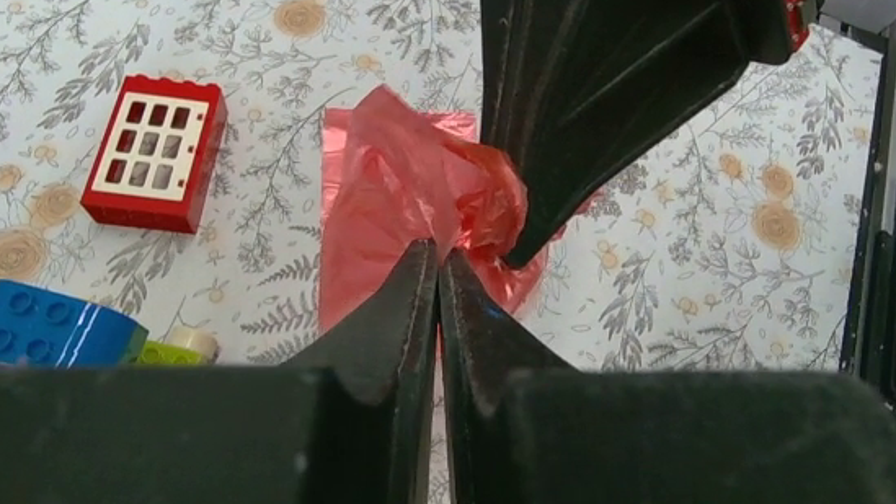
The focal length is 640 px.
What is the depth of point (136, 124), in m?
0.412
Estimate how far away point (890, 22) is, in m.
0.630
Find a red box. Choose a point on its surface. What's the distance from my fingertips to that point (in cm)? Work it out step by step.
Where the fingertips would meet: at (438, 258), depth ≈ 14.9 cm
Red box: at (160, 142), depth ≈ 40.6 cm
Ahead = object depth - fingertip depth = 40.6 - 14.9 = 25.7 cm
Right of the fingertips ≈ -17.9 cm
Down from the fingertips ≈ -4.2 cm
Total distance = √(ahead² + right² + down²) = √(25.7² + (-17.9)² + (-4.2)²) = 31.6 cm
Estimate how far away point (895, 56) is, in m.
0.599
